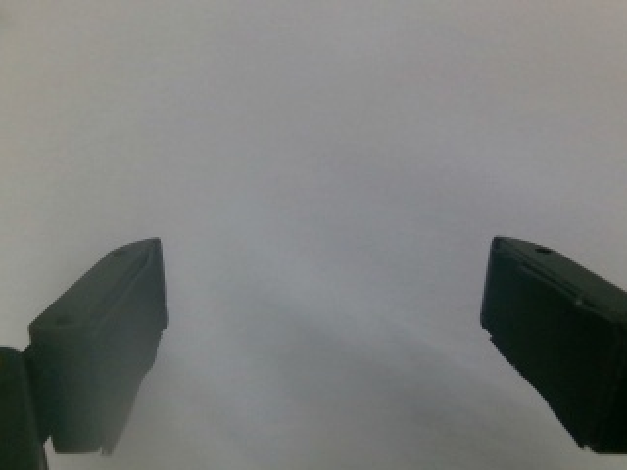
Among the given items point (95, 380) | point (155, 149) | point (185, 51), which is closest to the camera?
point (95, 380)

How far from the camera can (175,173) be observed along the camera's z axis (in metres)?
0.171

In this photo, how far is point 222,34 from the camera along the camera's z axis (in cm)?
22.4

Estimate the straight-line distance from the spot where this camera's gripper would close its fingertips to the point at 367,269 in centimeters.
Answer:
3.9

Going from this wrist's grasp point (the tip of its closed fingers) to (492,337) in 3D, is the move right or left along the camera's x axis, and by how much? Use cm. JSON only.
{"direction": "right", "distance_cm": 3.8}

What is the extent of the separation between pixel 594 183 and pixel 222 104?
6.14 inches

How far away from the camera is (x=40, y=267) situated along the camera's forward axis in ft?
0.480

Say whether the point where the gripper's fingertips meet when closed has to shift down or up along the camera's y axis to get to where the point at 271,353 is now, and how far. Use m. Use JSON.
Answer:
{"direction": "down", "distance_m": 0.028}

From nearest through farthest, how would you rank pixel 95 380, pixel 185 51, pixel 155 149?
pixel 95 380, pixel 155 149, pixel 185 51

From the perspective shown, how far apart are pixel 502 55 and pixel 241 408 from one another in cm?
19.8

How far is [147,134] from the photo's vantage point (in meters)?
0.183

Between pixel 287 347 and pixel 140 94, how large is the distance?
0.142 m

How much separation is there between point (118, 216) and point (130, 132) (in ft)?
0.152

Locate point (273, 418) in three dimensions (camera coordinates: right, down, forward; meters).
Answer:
(-0.012, 0.052, 0.121)

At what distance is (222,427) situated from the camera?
0.119m

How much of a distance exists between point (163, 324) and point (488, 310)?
0.239 ft

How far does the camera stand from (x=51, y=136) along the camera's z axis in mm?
183

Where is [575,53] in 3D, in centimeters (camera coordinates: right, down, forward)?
(12.4, -8.7, 21.1)

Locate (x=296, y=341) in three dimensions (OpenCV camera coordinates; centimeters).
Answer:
(-0.5, 3.3, 13.3)

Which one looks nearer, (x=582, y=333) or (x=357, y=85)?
(x=582, y=333)

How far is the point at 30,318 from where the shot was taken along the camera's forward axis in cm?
13.6

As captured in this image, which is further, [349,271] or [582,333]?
[349,271]

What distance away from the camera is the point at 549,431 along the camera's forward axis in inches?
4.74

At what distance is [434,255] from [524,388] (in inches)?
1.90

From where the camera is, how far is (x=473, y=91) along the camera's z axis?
0.647ft

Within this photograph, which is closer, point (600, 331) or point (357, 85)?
point (600, 331)

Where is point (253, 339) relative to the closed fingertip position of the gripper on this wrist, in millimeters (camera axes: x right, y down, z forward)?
(-20, 25, 20)
